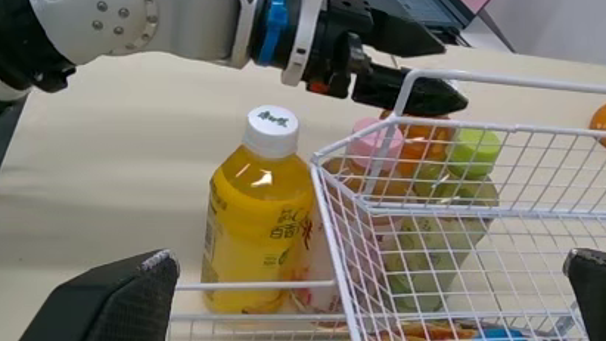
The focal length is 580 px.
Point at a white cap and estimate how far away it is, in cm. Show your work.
Position in the image: (269, 138)
Opposite edges: (266, 157), (277, 106)
Apparent size = sqrt((277 - 266)**2 + (157 - 106)**2) = 52 px
Actual size ~ 2.9 cm
Distance = focal length * actual size / apparent size = 580 * 2.9 / 52 = 32.3 cm
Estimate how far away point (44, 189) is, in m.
0.421
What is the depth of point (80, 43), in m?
0.312
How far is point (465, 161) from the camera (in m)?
0.325
